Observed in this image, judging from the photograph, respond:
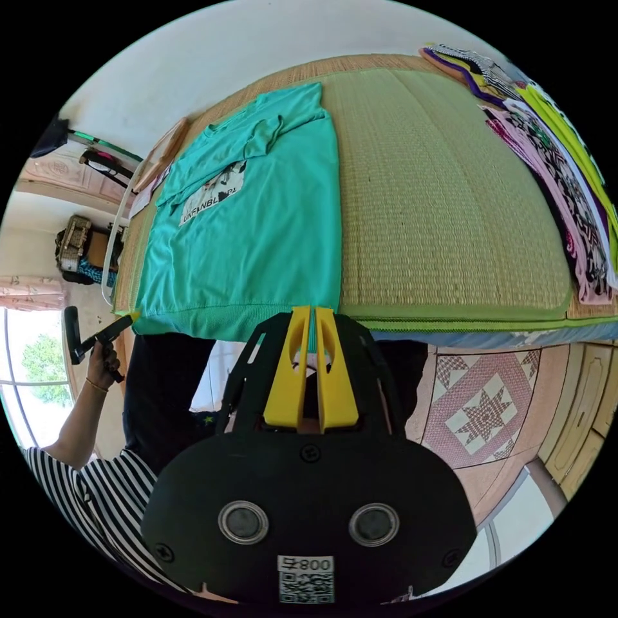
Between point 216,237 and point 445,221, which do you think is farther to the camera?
point 216,237

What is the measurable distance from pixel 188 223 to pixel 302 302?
406 mm

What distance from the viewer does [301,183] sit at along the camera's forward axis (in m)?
0.254

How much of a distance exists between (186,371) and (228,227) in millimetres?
491

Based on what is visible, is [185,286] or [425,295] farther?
[185,286]

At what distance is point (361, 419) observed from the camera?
0.200 feet

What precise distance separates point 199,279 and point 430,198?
427mm

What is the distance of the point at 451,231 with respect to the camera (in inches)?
7.12

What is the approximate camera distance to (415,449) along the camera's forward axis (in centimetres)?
4.5

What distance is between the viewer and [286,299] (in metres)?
0.246

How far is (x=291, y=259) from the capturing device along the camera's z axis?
25.1 cm

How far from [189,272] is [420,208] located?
17.57 inches

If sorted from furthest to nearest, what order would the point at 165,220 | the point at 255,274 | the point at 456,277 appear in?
the point at 165,220 → the point at 255,274 → the point at 456,277

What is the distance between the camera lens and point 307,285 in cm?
23.7

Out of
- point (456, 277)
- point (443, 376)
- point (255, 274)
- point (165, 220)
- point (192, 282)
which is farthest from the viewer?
point (443, 376)

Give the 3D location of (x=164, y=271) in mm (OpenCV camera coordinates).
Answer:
(-406, -120, 395)

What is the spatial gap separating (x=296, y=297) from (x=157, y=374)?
1.595 feet

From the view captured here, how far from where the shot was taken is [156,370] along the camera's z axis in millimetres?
393

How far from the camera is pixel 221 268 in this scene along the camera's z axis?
30.4cm

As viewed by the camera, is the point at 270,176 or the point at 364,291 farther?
the point at 270,176

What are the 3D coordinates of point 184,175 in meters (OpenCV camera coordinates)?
(-0.426, -0.470, 0.405)

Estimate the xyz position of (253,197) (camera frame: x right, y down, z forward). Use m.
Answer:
(-0.111, -0.225, 0.293)

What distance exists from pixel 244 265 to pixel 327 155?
240mm
